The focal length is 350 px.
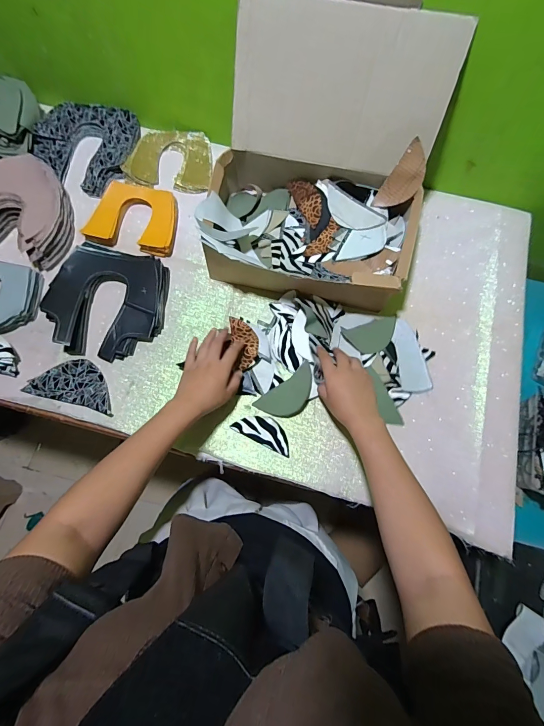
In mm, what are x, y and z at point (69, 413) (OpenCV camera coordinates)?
(-325, 81, 558)

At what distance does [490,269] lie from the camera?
63.1 centimetres

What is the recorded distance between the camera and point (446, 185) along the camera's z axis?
2.177 ft

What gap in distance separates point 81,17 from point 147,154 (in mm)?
201

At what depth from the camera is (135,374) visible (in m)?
0.58

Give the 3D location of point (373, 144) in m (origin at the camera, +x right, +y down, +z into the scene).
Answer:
(0.160, -0.344, 0.548)

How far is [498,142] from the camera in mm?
573

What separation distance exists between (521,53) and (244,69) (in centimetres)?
37.6

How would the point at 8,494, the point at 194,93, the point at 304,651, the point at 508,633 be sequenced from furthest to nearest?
the point at 8,494, the point at 194,93, the point at 508,633, the point at 304,651

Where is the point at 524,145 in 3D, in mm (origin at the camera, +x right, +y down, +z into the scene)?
(414, -355, 569)

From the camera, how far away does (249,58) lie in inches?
19.75

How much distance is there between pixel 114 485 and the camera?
372mm

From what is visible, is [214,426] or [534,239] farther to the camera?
[534,239]

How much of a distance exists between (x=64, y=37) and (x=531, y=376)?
1074 mm

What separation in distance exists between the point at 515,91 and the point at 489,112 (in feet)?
0.12

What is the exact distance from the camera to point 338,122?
0.55 metres

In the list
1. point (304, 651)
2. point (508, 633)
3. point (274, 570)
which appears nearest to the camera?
point (304, 651)

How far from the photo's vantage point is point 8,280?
58.9 centimetres

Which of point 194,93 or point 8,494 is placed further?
point 8,494

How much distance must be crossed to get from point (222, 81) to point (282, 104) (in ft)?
0.43

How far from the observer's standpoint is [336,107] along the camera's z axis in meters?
0.54

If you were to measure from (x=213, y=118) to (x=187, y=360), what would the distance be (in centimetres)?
48.1

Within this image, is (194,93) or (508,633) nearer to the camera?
(508,633)
